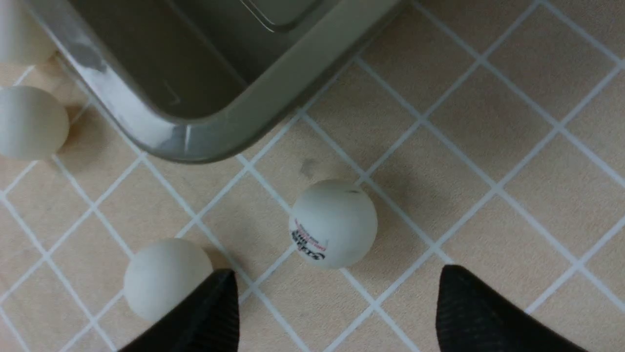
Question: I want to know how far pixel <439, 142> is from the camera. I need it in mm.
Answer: Approximately 219 mm

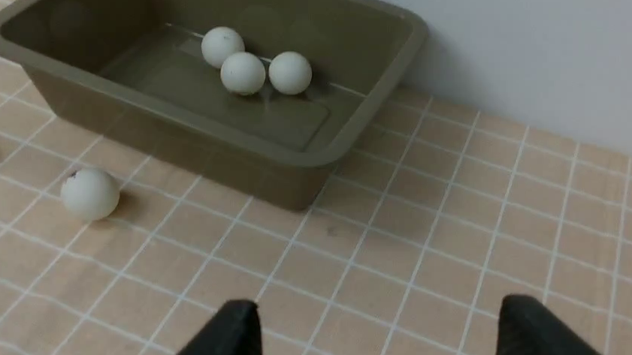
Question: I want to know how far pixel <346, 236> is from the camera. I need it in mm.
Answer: Approximately 539 mm

